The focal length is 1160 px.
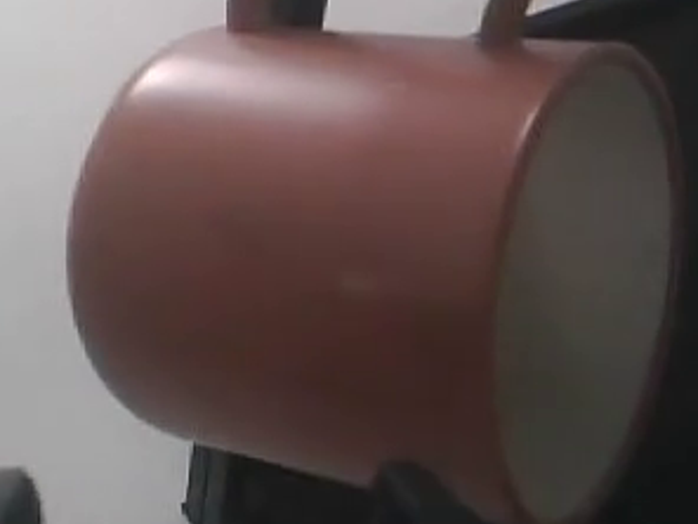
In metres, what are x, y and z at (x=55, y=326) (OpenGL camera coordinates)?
(-0.122, -0.027, -0.475)

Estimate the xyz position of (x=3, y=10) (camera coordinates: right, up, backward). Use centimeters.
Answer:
(-19.2, 14.0, -62.8)

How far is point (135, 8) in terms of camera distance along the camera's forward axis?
0.655m

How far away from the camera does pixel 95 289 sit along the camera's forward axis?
8.11 inches

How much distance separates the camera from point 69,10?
2.101 feet

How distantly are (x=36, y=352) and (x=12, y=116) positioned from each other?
0.155 meters

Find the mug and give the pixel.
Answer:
(331, 260)

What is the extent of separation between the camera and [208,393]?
199 mm

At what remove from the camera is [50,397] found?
0.448m

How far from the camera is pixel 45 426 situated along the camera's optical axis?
17.25 inches

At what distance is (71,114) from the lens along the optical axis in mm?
573

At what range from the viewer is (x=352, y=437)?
187 millimetres
